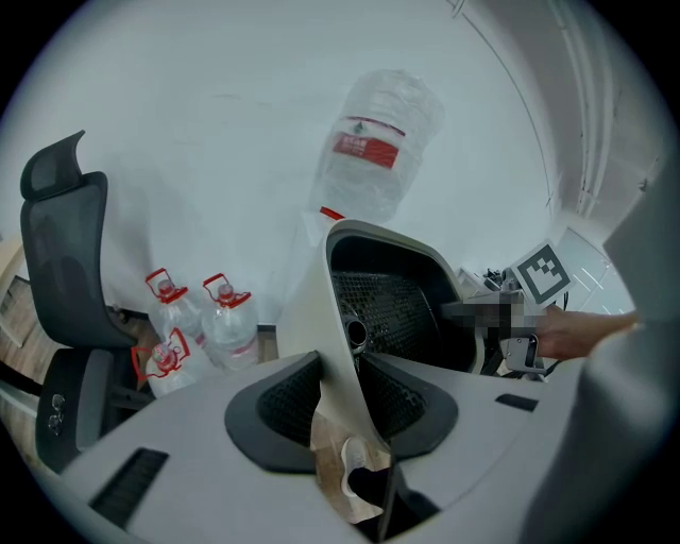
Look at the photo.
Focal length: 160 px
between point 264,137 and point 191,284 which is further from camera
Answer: point 191,284
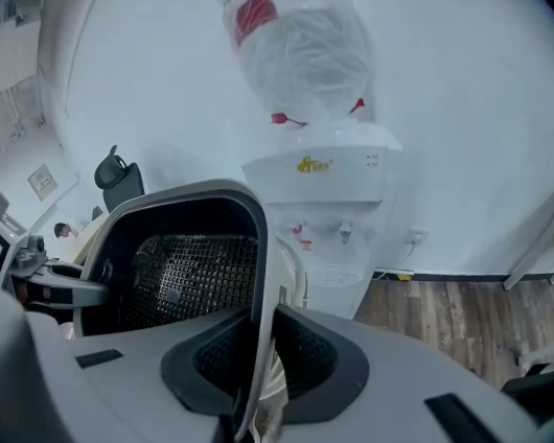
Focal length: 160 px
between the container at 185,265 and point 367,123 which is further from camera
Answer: point 367,123
